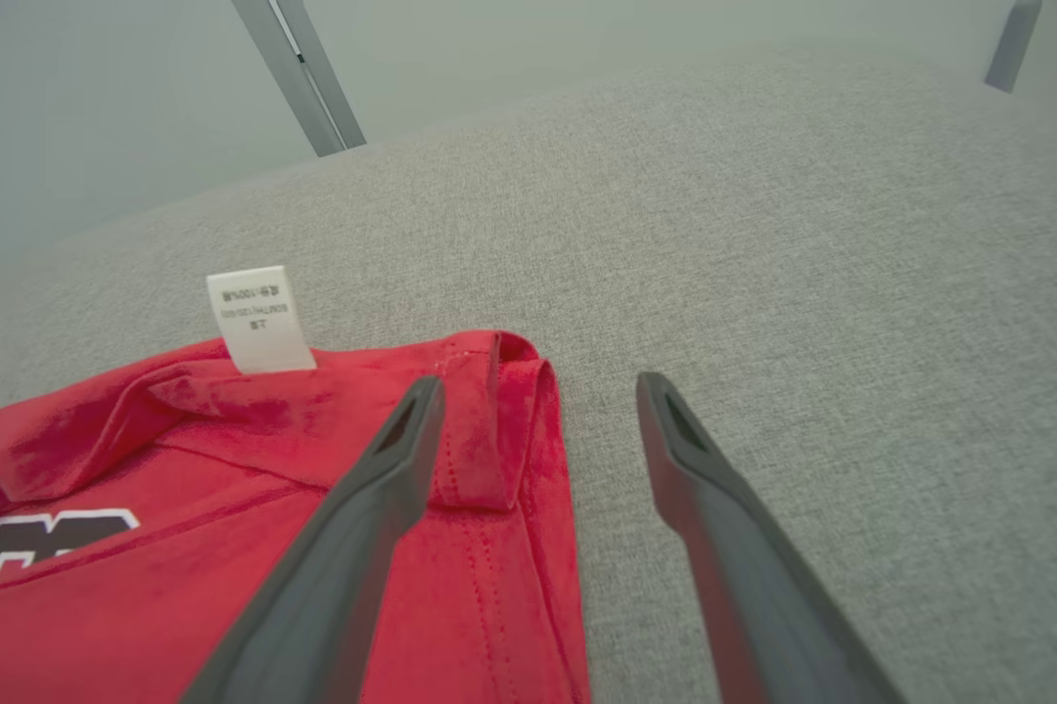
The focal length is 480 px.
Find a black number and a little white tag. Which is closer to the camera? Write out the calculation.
Black number: at (44, 538), depth ≈ 16.4 cm
Little white tag: at (260, 319), depth ≈ 13.9 cm
Depths: 13.9 < 16.4
Answer: little white tag
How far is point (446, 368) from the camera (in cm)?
12.6
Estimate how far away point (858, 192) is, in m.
0.204
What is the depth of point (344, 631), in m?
0.059
